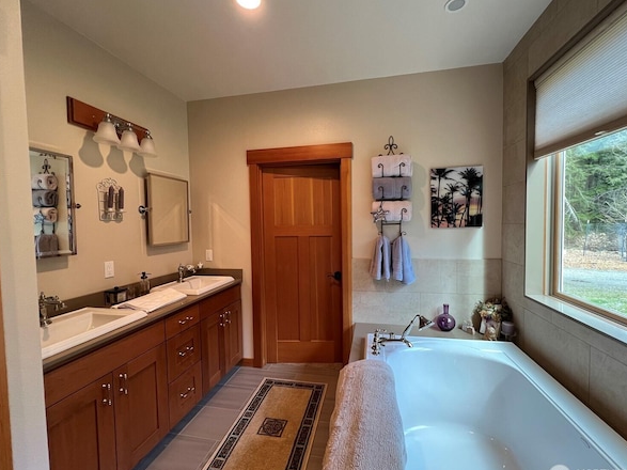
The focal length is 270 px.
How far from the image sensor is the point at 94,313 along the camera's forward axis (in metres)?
1.63

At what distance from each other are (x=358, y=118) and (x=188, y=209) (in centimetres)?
184

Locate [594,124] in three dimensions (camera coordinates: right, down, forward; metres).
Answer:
(1.38, -0.54, 1.31)

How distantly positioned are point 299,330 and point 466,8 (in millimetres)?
2769

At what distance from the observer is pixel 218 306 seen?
2.30 meters

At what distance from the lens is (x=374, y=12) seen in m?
1.60

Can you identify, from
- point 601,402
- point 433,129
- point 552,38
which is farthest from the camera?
point 433,129

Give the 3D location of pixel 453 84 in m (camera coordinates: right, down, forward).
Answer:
(1.15, -1.23, 2.21)

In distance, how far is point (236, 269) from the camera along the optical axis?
271 centimetres

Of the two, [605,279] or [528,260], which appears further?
[528,260]

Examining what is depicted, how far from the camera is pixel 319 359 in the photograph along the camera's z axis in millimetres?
2701

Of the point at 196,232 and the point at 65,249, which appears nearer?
the point at 65,249

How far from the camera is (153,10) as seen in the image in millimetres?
1582

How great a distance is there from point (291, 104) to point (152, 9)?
1190 millimetres

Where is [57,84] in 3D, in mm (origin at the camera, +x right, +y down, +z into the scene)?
(-1533, -897, 1648)

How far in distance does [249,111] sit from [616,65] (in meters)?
2.47

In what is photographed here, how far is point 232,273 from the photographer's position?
271 cm

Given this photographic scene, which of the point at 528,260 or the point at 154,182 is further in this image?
the point at 154,182

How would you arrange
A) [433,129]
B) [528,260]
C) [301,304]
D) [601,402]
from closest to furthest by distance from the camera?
1. [601,402]
2. [528,260]
3. [433,129]
4. [301,304]

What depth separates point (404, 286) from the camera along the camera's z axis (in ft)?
7.72

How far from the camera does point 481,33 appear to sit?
180cm

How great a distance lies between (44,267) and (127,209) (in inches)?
26.3

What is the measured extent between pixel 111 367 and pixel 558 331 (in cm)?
241
